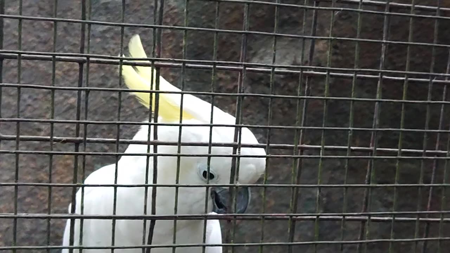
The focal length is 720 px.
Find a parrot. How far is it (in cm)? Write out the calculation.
Location: (166, 174)
Edges: (103, 252), (218, 108)
Span in the image = sqrt((218 - 103)^2 + (252 - 108)^2) = 184 px
Physical span: about 18.5 cm
Distance = focal length * physical span / span in the image = 720 * 18.5 / 184 = 72.4 cm
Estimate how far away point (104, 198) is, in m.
0.742
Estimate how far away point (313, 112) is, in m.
0.914
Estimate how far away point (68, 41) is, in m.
0.913
